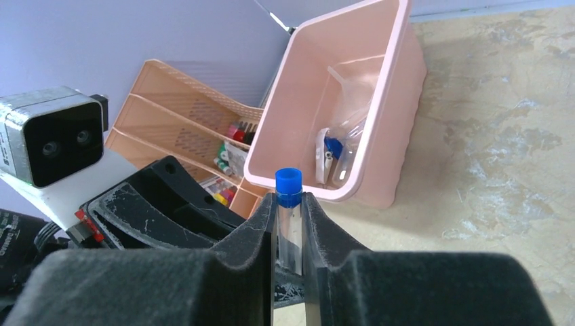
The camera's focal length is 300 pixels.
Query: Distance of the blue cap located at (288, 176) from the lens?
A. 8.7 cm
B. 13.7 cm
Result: B. 13.7 cm
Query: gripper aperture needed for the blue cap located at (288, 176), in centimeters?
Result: 1.2 cm
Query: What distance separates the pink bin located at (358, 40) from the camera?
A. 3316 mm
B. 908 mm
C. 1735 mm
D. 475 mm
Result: D. 475 mm
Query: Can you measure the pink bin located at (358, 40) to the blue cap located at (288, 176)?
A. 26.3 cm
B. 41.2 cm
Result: B. 41.2 cm
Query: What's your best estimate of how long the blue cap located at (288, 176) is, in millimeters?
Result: 19 mm
